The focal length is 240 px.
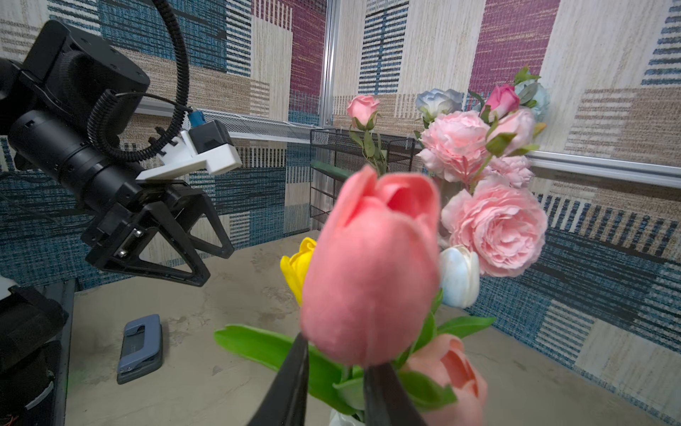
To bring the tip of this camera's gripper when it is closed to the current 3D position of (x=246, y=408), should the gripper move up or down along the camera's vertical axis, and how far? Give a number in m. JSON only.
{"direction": "down", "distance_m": 0.228}

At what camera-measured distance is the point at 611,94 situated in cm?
42.3

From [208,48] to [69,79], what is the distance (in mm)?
539

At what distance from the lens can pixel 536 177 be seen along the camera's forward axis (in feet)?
1.707

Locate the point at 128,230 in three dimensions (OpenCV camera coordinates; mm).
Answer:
(-177, 16, 204)

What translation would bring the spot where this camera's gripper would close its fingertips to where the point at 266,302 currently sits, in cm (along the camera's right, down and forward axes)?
(-17.0, 15.5, 48.3)

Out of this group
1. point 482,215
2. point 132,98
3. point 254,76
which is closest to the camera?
point 482,215

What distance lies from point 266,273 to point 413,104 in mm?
618

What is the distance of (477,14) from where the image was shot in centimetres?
54.2

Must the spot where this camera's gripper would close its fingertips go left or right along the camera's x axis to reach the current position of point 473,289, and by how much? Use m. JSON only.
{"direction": "right", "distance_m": 0.097}

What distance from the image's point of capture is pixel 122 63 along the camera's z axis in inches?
8.88

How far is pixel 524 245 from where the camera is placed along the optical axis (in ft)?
0.597

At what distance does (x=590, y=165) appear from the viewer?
43.6 centimetres

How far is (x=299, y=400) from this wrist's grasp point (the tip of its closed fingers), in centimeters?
2.7

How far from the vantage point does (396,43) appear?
2.280 feet

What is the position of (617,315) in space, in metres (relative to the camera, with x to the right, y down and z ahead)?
(0.541, 0.187, 0.460)

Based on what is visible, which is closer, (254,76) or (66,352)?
(66,352)

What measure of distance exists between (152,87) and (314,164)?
454 millimetres

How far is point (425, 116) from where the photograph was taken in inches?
19.10

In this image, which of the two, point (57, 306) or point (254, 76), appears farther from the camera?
point (254, 76)

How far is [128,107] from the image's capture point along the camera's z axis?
0.745 feet

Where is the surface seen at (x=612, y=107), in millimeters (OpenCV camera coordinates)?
(490, -171, 424)

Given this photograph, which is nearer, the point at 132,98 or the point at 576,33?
the point at 132,98

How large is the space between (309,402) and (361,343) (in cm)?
39.3

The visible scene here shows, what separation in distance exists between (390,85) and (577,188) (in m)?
0.515

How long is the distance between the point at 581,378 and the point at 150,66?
3.726 feet

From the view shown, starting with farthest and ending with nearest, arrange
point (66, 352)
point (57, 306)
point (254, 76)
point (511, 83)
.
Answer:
point (254, 76), point (511, 83), point (66, 352), point (57, 306)
